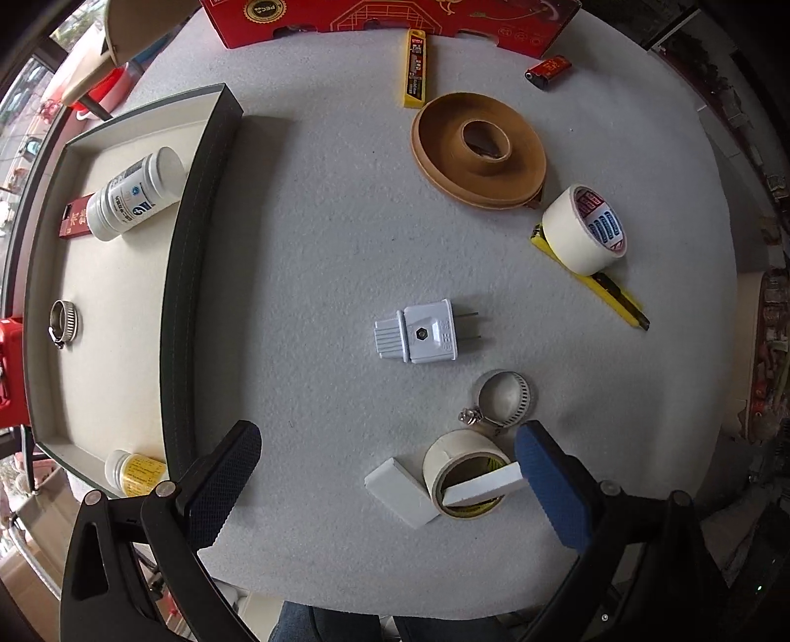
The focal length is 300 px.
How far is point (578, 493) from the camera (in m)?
0.060
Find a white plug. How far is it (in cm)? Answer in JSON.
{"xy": [420, 333], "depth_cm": 15.5}
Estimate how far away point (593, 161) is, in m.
0.171
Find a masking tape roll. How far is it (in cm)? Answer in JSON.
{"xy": [585, 235], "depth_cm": 13.1}
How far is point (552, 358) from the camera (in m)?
0.175
